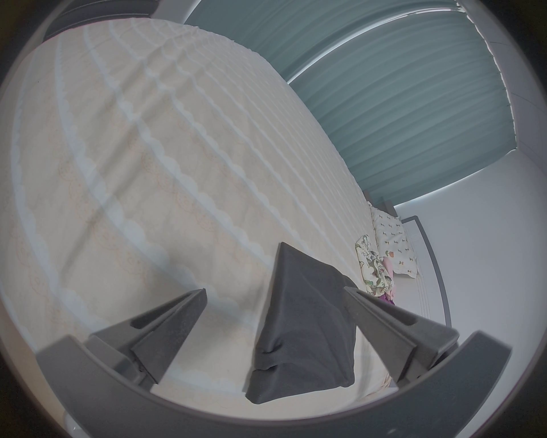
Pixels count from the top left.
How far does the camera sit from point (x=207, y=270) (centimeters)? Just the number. 13.4
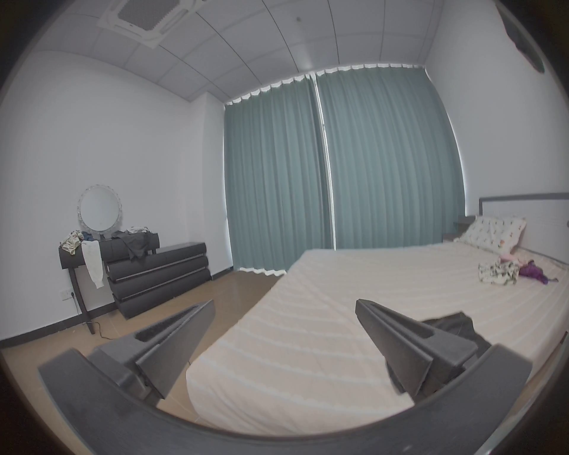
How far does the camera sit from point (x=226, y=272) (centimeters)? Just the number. 221.7
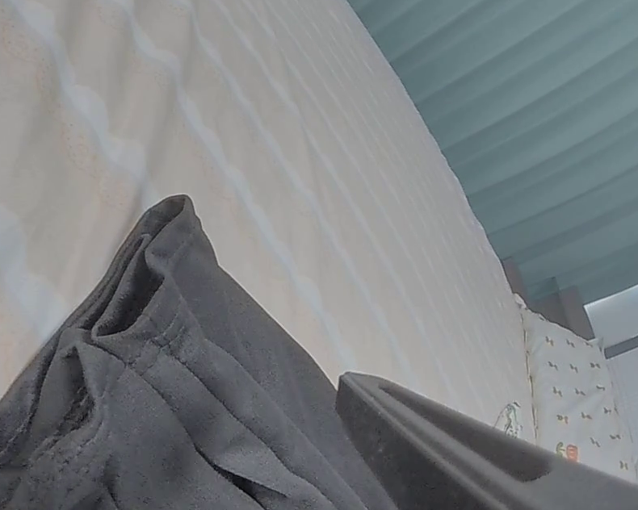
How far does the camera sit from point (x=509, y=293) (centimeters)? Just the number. 150.3
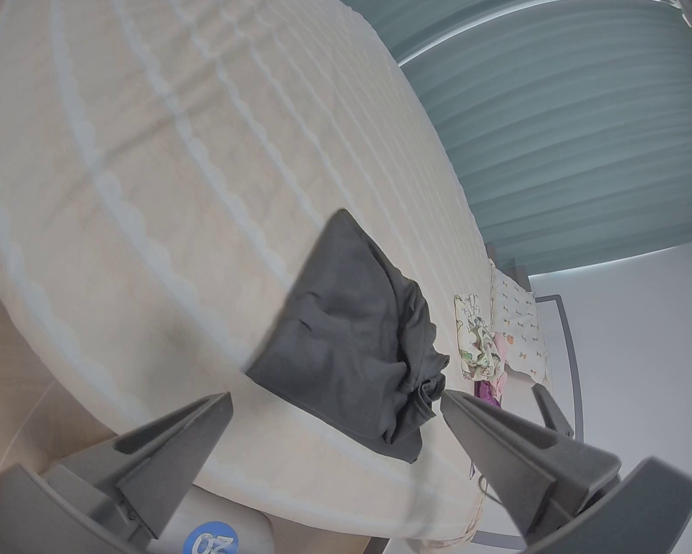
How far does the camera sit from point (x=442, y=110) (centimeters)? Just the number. 120.7
